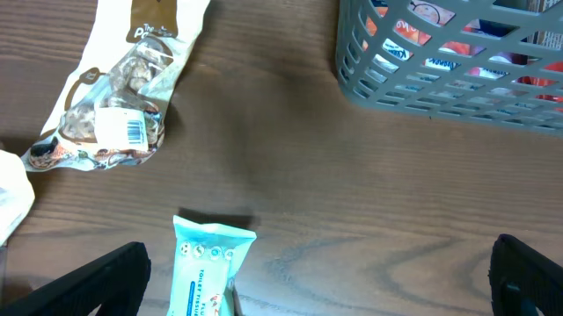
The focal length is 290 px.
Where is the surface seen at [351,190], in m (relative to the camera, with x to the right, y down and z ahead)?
(0.076, 0.037, 0.323)

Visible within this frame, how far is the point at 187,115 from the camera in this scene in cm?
32.3

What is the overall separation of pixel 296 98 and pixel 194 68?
123mm

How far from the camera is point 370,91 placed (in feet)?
0.912

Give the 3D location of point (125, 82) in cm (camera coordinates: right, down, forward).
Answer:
(-15.9, -7.7, 28.4)

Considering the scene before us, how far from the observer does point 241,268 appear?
298 millimetres

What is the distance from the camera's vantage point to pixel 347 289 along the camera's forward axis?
0.303 metres

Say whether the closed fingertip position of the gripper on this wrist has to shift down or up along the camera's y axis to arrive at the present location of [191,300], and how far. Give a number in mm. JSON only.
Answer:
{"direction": "down", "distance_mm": 93}

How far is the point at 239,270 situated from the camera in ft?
0.975

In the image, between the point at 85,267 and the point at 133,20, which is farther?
the point at 133,20

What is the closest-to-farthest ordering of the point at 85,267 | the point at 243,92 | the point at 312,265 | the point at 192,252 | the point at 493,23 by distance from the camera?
the point at 85,267 < the point at 493,23 < the point at 192,252 < the point at 312,265 < the point at 243,92

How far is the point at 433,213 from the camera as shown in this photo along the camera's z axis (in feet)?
1.071

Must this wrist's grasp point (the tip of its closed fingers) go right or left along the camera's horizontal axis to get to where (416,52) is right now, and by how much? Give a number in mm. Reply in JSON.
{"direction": "right", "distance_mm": 89}

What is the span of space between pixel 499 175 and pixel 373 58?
243 mm

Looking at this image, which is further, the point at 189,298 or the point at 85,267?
the point at 189,298

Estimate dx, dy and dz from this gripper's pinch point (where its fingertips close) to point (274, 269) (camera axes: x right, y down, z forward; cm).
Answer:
(-0.9, 8.3, 20.5)

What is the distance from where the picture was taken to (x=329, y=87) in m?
0.344

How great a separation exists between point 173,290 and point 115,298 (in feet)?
0.664

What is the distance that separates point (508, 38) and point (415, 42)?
48 millimetres

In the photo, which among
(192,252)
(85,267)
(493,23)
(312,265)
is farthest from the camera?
(312,265)

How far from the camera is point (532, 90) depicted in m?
0.222

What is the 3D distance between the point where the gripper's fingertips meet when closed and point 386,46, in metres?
0.192

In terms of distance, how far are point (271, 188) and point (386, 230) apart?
0.137 m

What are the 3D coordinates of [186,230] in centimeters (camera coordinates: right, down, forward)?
(-9.6, 7.1, 27.9)

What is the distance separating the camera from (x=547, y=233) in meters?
0.335

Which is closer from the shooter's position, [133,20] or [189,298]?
[189,298]

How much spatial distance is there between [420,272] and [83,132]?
0.382 meters
